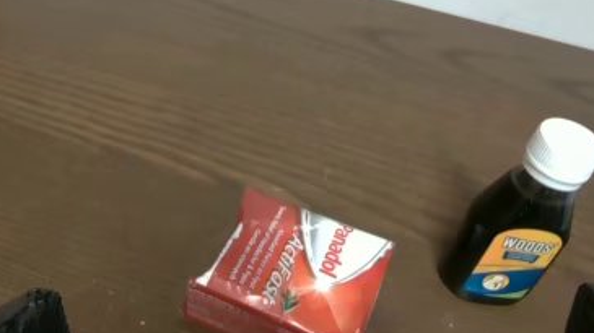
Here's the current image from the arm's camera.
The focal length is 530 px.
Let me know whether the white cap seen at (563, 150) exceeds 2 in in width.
Nope
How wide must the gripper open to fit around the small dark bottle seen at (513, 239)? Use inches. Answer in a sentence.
I'd estimate 1.8 in.
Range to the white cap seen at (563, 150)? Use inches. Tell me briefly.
Around 9.2 in.
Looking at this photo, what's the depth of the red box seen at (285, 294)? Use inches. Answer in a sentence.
It's roughly 9.5 in from the lens.
